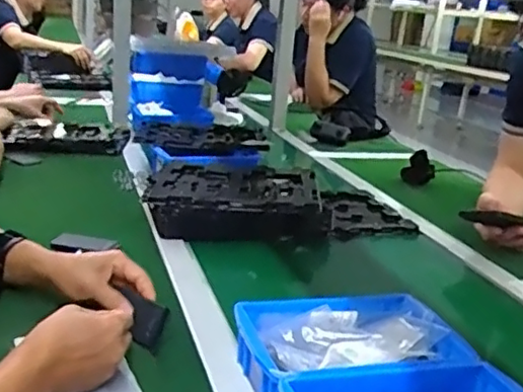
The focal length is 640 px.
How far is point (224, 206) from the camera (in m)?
1.049
